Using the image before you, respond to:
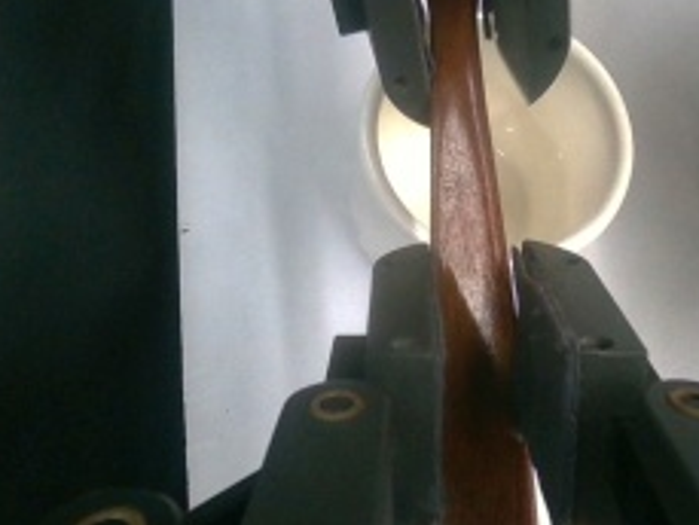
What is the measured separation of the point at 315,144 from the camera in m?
0.219

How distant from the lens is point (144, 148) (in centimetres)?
21.8

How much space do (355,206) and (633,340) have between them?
0.489ft

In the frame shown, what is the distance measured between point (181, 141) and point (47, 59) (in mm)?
52

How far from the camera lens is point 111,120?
219 millimetres

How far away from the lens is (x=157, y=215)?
0.214 m

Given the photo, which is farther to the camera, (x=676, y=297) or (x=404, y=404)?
(x=676, y=297)

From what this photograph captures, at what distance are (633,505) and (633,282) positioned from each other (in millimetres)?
160

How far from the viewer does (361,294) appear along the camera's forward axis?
0.689 feet

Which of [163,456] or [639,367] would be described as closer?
[639,367]

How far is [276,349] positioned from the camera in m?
0.206

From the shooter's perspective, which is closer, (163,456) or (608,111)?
(608,111)

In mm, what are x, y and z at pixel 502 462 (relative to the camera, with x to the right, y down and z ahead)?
(21, 27, 88)

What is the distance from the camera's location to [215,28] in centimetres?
22.4

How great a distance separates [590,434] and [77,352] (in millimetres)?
172

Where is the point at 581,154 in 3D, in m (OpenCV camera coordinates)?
(0.056, -0.026, 0.155)

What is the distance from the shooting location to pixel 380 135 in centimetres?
14.9
